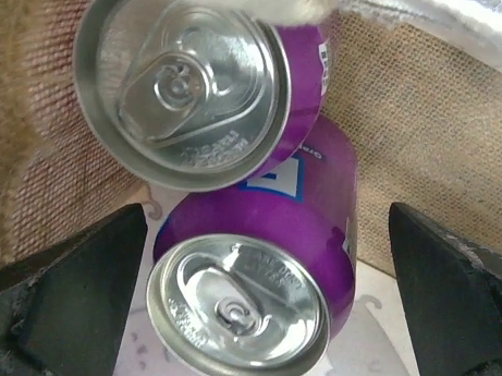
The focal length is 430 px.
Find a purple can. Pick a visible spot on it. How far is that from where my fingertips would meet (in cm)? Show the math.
Where the fingertips would meet: at (264, 211), depth ≈ 14.9 cm
Purple can: at (200, 96), depth ≈ 9.8 cm
Ahead = object depth − fingertip depth = 9.8 − 14.9 = -5.1 cm
Right of the fingertips ≈ -1.4 cm
Down from the fingertips ≈ -3.3 cm
Straight-line distance = √(ahead² + right² + down²) = √((-5.1)² + (-1.4)² + (-3.3)²) = 6.2 cm
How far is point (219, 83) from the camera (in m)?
0.097
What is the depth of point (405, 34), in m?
0.187
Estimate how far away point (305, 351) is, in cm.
12.0
